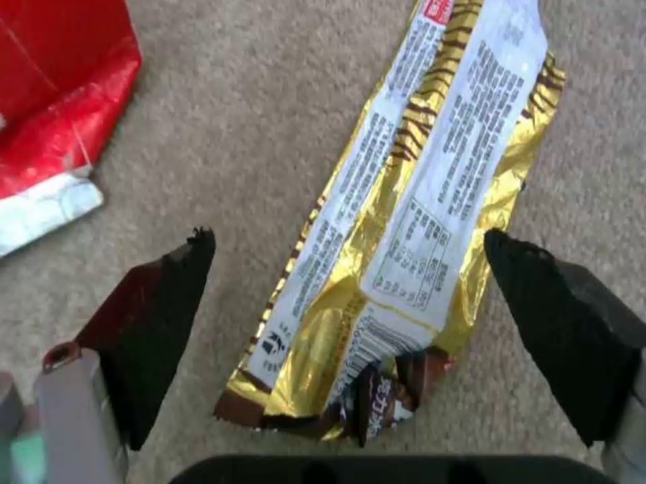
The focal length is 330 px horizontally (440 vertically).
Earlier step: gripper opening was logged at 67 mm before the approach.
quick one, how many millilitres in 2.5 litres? 2500 mL
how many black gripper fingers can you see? Two fingers
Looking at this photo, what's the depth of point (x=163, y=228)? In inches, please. 5 inches
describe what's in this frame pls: A crumpled gold, brown and white wrapper lies on a beige carpet-like surface between two black gripper fingers, with a red and silver piece of packaging at the upper left.
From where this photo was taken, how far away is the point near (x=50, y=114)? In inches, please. 5 inches
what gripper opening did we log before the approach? The logged gripper opening was 67 mm.
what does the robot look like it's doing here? It looks like it's lining up to pick up the gold wrapper.
